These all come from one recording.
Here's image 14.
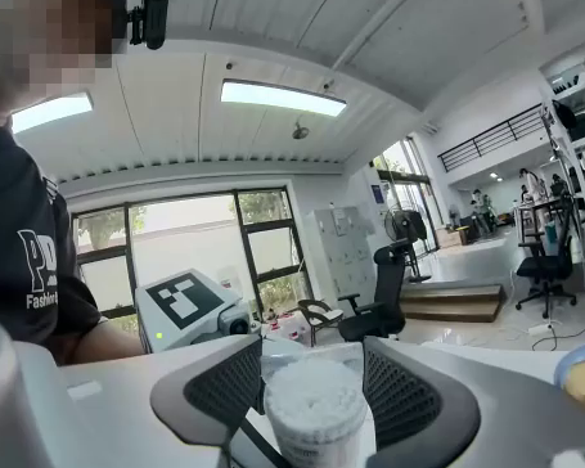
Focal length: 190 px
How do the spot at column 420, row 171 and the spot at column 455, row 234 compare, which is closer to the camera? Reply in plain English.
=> Of the spot at column 420, row 171 and the spot at column 455, row 234, the camera is closer to the spot at column 455, row 234.
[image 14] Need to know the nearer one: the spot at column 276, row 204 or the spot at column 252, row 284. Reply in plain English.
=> Weighing the spot at column 276, row 204 against the spot at column 252, row 284 for camera distance, the nearer is the spot at column 252, row 284.
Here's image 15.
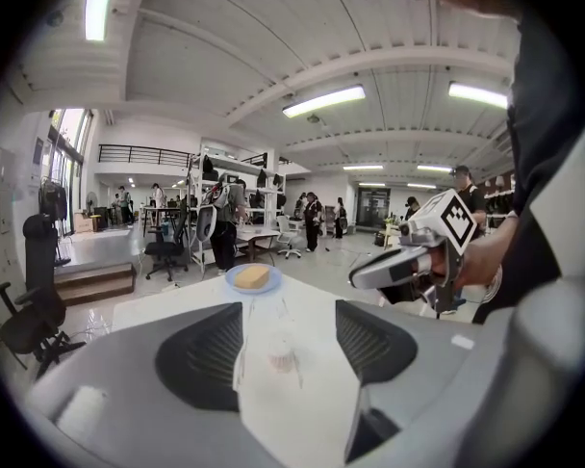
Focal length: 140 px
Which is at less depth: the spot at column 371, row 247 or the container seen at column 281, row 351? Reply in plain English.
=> Comparing how far the spot at column 371, row 247 and the container seen at column 281, row 351 are from the camera, the nearer is the container seen at column 281, row 351.
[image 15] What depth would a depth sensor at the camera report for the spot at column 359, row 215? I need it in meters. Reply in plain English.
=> From where the picture was taken, the spot at column 359, row 215 is about 6.11 m away.
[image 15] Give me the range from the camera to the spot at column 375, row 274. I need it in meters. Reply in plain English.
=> Relative to the camera, the spot at column 375, row 274 sits at a depth of 0.17 m.
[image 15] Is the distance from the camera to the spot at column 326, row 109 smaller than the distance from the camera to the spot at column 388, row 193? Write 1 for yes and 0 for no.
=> 1
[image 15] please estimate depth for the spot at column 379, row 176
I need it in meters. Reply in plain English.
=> Seen from the camera, the spot at column 379, row 176 lies at a depth of 5.59 m.
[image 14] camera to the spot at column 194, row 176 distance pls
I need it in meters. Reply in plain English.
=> The z-distance from the camera to the spot at column 194, row 176 is 2.67 m.
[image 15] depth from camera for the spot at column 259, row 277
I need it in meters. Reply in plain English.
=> The distance between the lens and the spot at column 259, row 277 is 0.56 m.
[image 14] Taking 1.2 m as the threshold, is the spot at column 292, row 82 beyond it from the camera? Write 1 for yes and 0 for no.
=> 1
